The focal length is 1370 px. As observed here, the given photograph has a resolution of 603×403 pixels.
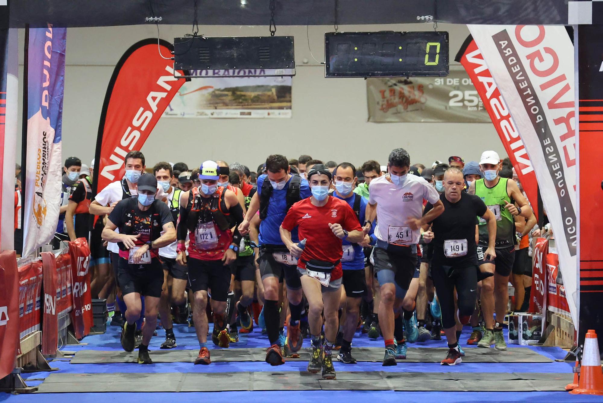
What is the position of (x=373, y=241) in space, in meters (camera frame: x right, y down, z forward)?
(0.86, 0.48, 16.44)

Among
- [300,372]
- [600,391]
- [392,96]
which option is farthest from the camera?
[392,96]

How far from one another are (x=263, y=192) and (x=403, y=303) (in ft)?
7.94

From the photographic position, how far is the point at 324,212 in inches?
543

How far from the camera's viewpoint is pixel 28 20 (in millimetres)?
12562

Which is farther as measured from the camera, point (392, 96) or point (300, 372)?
point (392, 96)

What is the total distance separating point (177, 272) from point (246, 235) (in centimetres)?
104

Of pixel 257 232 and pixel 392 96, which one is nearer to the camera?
pixel 257 232

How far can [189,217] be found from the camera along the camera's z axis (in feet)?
50.8

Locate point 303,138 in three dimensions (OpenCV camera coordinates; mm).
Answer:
(60, -1675, 36281)

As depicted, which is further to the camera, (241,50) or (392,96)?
(392,96)

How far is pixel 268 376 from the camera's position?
1395 centimetres

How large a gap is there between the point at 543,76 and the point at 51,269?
578 centimetres

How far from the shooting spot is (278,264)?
15.3 metres

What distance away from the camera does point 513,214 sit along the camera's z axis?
18.1 meters

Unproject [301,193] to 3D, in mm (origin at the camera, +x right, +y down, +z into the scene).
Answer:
(-5, -92, 15156)

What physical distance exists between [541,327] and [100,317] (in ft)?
20.8

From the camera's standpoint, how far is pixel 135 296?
15.0 metres

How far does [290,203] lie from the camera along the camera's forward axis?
49.8ft

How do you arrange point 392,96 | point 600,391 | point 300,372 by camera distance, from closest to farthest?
point 600,391, point 300,372, point 392,96

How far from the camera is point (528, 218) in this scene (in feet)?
61.6

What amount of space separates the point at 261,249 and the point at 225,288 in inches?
27.8

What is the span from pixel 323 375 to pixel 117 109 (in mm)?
7583
